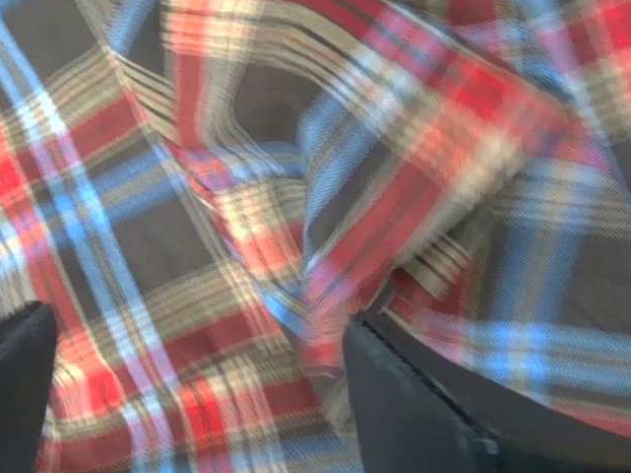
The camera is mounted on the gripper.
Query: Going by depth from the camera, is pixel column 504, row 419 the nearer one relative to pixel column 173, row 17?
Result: Yes
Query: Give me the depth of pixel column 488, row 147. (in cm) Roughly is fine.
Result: 26
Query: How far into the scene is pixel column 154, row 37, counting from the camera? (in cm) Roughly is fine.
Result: 29
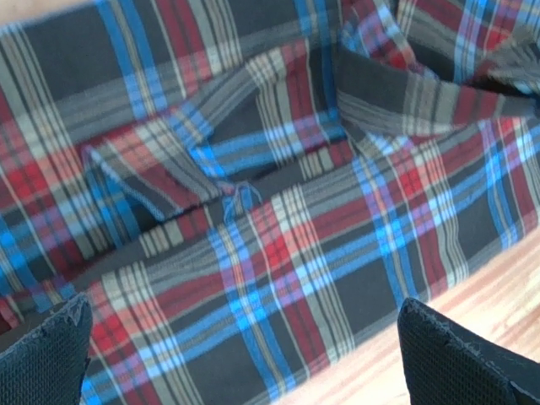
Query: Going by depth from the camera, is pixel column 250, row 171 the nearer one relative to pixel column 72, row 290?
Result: No
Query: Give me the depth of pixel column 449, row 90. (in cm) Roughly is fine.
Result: 30
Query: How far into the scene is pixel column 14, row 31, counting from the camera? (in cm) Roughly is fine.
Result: 29
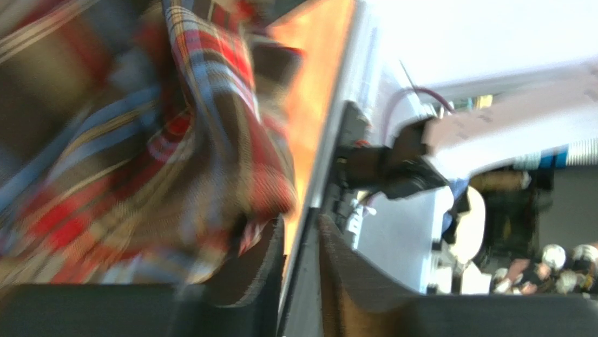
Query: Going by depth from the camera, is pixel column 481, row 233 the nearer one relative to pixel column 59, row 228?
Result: No
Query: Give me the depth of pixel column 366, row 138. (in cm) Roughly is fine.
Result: 56
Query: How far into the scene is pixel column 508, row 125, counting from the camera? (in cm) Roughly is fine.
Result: 33
